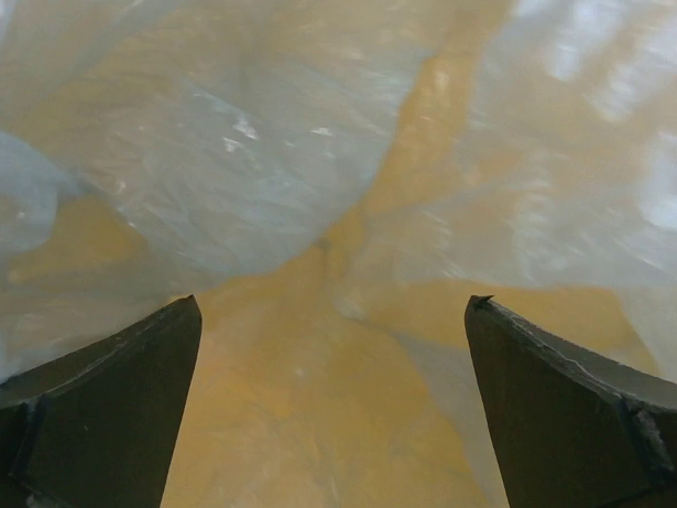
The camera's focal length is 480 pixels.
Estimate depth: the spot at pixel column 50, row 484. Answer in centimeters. 7.2 cm
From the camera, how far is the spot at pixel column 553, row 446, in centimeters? 9.1 cm
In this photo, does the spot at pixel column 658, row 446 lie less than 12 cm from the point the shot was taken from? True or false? True
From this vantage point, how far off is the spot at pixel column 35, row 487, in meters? 0.068 m
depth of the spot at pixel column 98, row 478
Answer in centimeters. 8.6 cm
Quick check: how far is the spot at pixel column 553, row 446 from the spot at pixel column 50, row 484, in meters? 0.087 m
